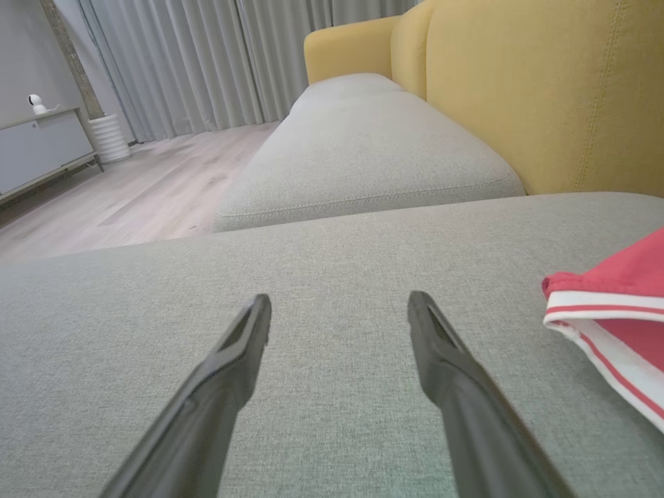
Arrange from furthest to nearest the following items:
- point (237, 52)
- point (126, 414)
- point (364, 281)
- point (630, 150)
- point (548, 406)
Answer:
point (237, 52) → point (630, 150) → point (364, 281) → point (126, 414) → point (548, 406)

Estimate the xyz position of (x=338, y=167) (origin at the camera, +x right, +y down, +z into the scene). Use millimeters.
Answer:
(12, -148, 641)

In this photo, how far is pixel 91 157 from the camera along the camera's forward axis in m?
2.594

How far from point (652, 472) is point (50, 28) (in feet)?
13.126

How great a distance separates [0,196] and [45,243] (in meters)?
0.667

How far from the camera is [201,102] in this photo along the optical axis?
3448 millimetres

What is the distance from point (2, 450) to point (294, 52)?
3575mm

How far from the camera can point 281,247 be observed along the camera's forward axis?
354mm

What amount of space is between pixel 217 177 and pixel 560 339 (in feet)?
6.785

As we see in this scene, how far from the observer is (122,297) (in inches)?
12.11

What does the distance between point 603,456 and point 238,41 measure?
374.7 cm

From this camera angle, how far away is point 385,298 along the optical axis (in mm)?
251

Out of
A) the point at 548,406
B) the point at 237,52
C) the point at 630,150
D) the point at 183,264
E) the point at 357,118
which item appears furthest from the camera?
the point at 237,52

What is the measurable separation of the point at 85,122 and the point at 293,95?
1.747 metres

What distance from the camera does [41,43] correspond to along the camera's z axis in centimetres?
264.9

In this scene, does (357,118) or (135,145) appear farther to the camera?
(135,145)

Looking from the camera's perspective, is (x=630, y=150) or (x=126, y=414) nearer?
(x=126, y=414)

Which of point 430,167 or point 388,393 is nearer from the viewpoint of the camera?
point 388,393

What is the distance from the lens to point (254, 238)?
0.396m

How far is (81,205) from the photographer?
6.531ft

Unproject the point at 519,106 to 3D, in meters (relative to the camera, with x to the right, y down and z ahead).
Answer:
(0.328, -0.249, 0.608)

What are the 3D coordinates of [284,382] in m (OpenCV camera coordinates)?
(-0.028, 0.079, 0.197)

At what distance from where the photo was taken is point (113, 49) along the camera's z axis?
10.656 ft
